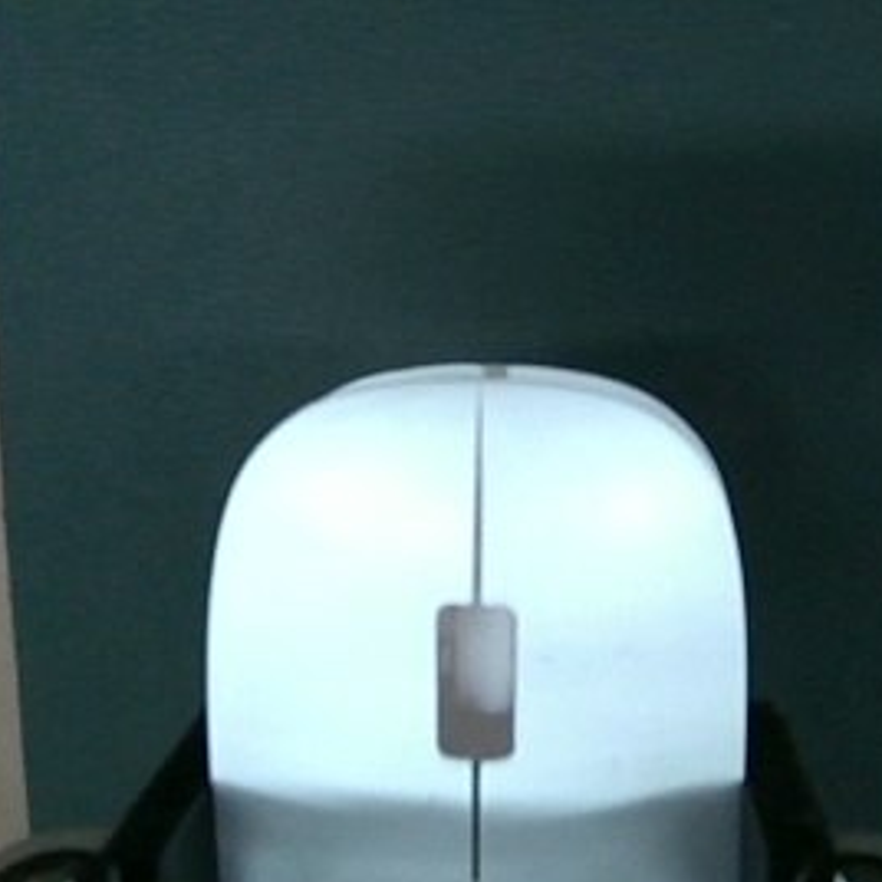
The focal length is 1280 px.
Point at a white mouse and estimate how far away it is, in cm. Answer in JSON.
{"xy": [482, 676], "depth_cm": 12.9}
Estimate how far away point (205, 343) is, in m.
0.194
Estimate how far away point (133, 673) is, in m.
0.200
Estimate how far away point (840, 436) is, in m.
0.195
